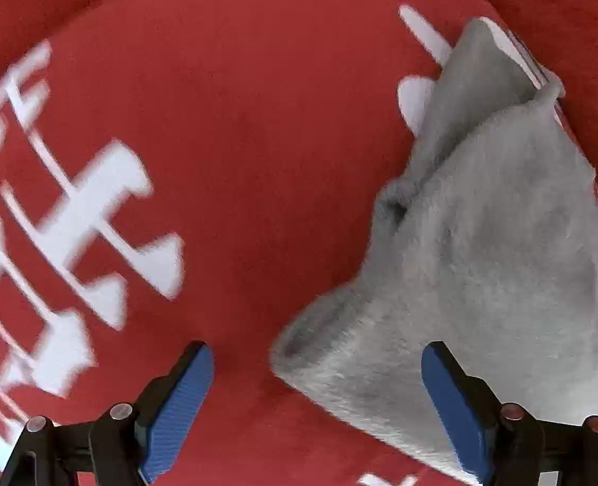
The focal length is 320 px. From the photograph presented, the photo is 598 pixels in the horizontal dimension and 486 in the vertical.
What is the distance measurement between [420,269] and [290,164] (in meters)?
0.08

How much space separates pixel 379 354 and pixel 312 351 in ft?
0.11

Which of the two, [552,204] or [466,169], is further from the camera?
[552,204]

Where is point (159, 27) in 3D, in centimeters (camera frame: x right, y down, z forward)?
(-7.7, -11.7, 13.6)

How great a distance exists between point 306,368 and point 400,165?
110 mm

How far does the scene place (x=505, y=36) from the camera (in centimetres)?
21.3

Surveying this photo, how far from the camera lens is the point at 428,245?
0.15 meters

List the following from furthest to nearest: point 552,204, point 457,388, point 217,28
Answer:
point 552,204 → point 217,28 → point 457,388

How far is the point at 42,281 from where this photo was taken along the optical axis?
0.11 meters

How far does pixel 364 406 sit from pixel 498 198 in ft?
0.47

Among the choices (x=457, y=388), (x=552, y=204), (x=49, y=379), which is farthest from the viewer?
(x=552, y=204)

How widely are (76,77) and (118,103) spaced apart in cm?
3.8

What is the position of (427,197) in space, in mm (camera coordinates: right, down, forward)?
(62, -23, 149)

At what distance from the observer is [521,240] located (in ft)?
0.58

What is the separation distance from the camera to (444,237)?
0.15 meters

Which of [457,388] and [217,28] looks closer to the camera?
[457,388]

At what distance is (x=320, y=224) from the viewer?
0.473 ft

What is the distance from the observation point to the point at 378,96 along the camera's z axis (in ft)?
0.52

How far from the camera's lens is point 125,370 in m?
0.12

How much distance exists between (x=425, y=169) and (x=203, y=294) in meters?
0.12

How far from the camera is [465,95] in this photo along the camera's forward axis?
16.8cm

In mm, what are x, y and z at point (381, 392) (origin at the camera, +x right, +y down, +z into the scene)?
(40, 73, 143)

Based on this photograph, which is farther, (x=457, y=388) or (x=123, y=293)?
(x=123, y=293)
